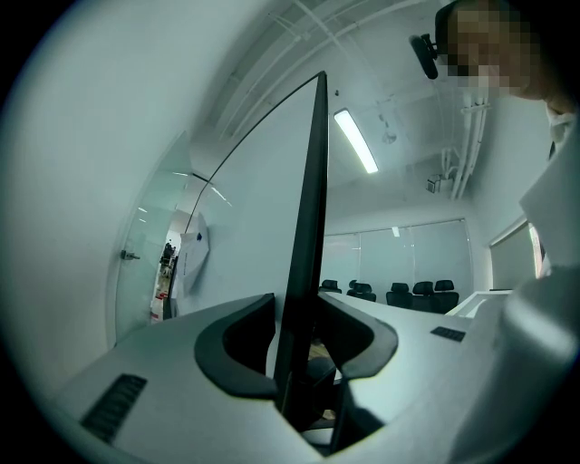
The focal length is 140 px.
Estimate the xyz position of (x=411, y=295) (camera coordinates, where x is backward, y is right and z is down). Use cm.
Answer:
(-161.4, 186.5, 104.7)

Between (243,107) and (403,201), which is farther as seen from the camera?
(403,201)

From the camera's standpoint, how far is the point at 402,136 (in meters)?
1.52

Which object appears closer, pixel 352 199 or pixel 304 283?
pixel 304 283

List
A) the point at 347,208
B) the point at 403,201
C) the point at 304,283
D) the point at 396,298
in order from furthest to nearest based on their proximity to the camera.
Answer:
the point at 347,208 > the point at 403,201 > the point at 396,298 > the point at 304,283

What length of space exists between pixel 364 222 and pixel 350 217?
0.39m

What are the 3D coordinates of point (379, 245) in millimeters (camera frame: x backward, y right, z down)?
(-2629, 1845, 341)

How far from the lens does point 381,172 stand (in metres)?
2.38

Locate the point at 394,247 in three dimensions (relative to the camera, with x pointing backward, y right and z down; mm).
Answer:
(-2401, 2075, 381)

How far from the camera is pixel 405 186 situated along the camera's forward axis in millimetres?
2370

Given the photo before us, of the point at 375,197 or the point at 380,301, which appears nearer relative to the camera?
the point at 380,301

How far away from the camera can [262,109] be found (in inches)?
67.15

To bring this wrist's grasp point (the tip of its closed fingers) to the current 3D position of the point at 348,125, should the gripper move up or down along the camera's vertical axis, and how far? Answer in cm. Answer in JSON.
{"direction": "up", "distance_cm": 125.2}

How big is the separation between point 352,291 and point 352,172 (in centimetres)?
240.4

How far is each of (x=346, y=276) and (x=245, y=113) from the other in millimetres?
3639

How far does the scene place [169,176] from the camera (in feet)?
3.94

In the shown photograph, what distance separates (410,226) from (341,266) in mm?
1735

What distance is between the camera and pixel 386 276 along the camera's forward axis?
91.14 inches

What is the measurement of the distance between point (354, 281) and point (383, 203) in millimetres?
1873

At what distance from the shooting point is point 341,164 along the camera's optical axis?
2.62 metres

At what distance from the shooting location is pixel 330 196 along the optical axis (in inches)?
147.01

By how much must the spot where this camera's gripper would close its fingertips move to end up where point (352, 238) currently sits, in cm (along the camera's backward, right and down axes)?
(-294.3, 140.6, 17.3)

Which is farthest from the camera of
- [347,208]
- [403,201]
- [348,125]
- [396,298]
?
[347,208]

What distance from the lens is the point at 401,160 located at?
1938 millimetres

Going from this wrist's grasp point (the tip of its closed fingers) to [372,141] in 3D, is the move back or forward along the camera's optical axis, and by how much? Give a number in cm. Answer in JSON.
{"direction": "forward", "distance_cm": 174.3}

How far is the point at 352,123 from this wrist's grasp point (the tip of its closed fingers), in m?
1.83

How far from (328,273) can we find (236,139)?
3.48m
